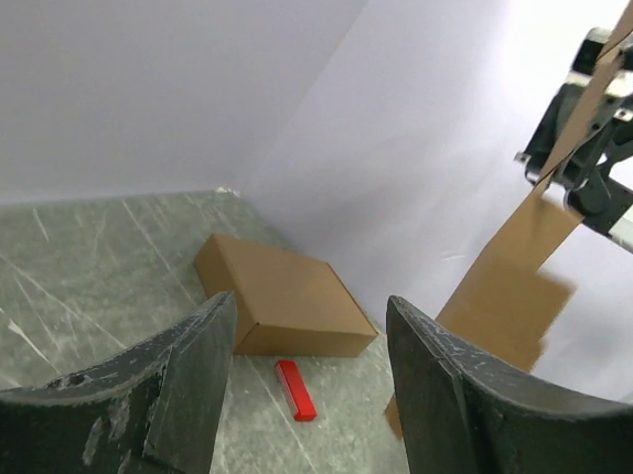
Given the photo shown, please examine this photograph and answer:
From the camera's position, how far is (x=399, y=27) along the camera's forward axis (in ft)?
2.820

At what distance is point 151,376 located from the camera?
81 millimetres

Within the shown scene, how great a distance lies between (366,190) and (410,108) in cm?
18.6

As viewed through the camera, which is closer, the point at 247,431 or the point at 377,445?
the point at 247,431

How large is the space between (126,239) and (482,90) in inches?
26.86

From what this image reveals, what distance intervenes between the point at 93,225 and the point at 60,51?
22.8 centimetres

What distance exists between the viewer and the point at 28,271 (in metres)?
0.461

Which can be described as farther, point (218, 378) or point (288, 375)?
point (288, 375)

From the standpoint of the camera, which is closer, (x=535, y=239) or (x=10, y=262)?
(x=535, y=239)

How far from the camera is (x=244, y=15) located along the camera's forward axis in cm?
64.4

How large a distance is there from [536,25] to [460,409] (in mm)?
884

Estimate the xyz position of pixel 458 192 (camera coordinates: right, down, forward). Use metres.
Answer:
(0.282, -0.089, 0.863)

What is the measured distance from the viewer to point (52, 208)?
1.859 ft

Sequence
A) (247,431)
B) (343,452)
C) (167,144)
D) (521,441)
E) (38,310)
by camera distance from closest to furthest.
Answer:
(521,441) → (38,310) → (247,431) → (343,452) → (167,144)

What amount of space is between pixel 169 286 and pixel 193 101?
300 mm

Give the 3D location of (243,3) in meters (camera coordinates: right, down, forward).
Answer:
(-0.105, -0.335, 0.624)

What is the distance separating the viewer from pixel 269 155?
0.999 metres

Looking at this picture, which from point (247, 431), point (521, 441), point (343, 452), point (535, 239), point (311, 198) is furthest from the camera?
point (311, 198)

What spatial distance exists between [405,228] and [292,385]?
0.464 metres

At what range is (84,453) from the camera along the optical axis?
59 mm

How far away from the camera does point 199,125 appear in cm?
74.1

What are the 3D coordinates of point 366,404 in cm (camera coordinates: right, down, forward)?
(7.6, 25.3, 64.6)

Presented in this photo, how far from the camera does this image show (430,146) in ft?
2.853
